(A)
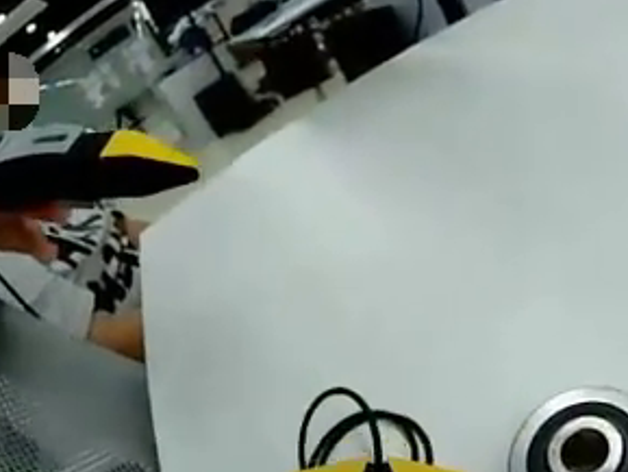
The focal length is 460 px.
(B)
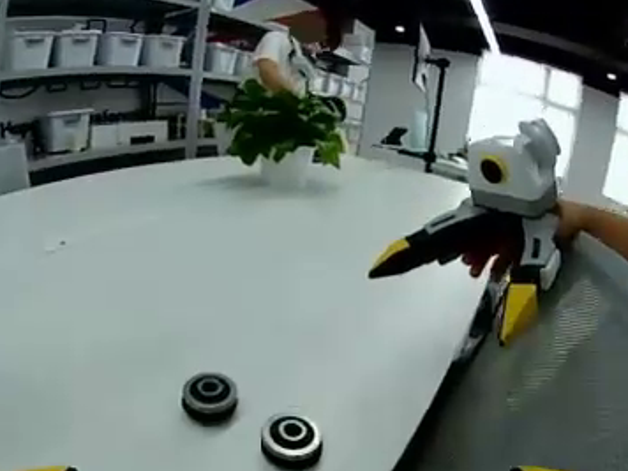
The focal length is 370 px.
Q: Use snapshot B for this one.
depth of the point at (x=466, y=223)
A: 33.6 cm
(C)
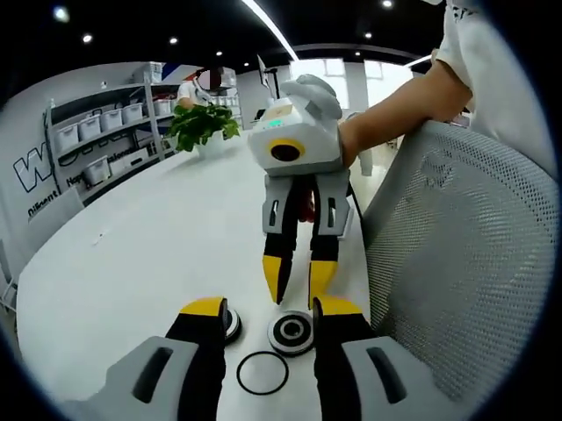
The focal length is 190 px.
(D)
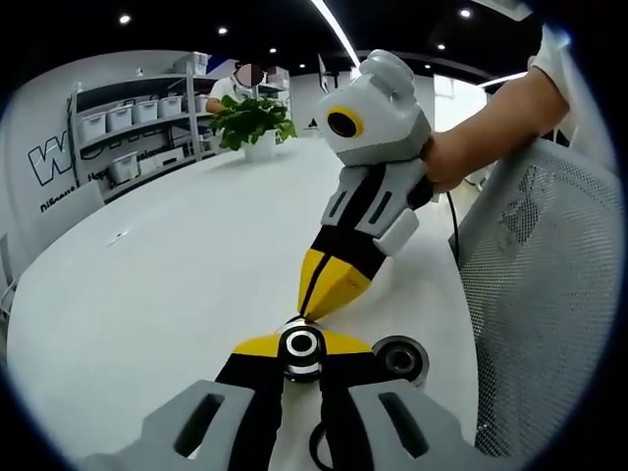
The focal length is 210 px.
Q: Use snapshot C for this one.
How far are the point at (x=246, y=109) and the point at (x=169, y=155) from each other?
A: 370.4 cm
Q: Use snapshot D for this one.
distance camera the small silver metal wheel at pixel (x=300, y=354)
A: 11.3 cm
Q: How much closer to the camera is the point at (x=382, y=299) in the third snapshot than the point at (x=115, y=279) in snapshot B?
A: 24.9 cm
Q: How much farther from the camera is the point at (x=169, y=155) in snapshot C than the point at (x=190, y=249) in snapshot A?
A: 193.4 cm
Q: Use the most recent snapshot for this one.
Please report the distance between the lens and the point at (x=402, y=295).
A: 17.2 cm
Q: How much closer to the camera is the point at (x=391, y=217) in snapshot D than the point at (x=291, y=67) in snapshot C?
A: 410.0 cm
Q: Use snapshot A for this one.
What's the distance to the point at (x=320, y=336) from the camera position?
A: 20.9 cm
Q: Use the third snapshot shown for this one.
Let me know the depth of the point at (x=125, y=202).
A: 51.9 cm
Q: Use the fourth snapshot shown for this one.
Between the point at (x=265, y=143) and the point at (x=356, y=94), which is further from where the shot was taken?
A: the point at (x=265, y=143)
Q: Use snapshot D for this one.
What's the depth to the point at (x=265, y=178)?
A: 53.2 cm
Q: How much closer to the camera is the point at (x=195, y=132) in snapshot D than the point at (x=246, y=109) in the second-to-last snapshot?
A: 310.8 cm
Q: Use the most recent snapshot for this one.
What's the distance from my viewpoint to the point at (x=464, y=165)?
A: 14.8 cm
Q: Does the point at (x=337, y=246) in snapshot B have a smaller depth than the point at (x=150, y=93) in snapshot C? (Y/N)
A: Y
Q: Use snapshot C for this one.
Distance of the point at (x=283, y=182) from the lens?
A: 18.8 cm
